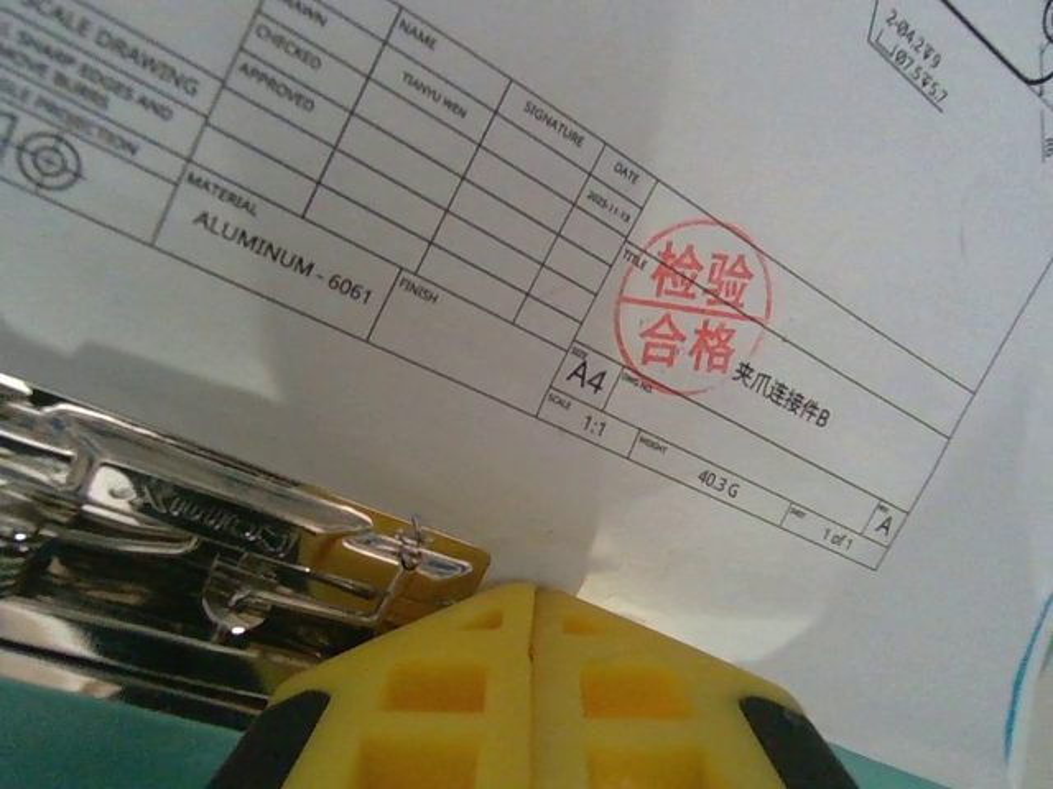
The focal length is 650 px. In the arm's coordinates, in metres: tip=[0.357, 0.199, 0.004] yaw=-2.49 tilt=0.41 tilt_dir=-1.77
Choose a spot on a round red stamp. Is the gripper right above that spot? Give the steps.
Round red stamp: pixel (691, 304)
Spot straight below the gripper: (532, 625)
Offset right in the picture ≈ 0.020 m
Offset up in the picture ≈ 0.046 m
Picture right, in the arm's axes = (cos(yaw), sin(yaw)) = (cos(-2.49), sin(-2.49)) = (-0.795, -0.606)
Picture up, in the arm's axes = (-sin(yaw), cos(yaw)) = (0.606, -0.795)
Move = offset right × picture right + offset up × picture up = 0.020 × (-0.795, -0.606) + 0.046 × (0.606, -0.795) = (0.012, -0.049) m
New position = tip + move = (0.357, 0.199) + (0.012, -0.049) = (0.369, 0.150) m
Length of the move = √(0.012² + (-0.049)²) = 0.050 m
Lined up (within 0.02 m)? 0.050 ≥ 0.02, so no
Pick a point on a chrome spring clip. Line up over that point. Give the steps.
Chrome spring clip: pixel (214, 526)
Spot straight below the gripper: (532, 625)
Offset right in the picture ≈ -0.039 m
Offset up in the picture ≈ 0.023 m
Picture right, in the arm's axes = (cos(yaw), sin(yaw)) = (cos(-2.49), sin(-2.49)) = (-0.795, -0.606)
Picture up, in the arm's axes = (-sin(yaw), cos(yaw)) = (0.606, -0.795)
Move = offset right × picture right + offset up × picture up = -0.039 × (-0.795, -0.606) + 0.023 × (0.606, -0.795) = (0.045, 0.005) m
New position = tip + move = (0.357, 0.199) + (0.045, 0.005) = (0.402, 0.204) m
Length of the move = √(0.045² + 0.005²) = 0.045 m
Lined up before moving (within 0.02 m)? 0.045 ≥ 0.02, so no
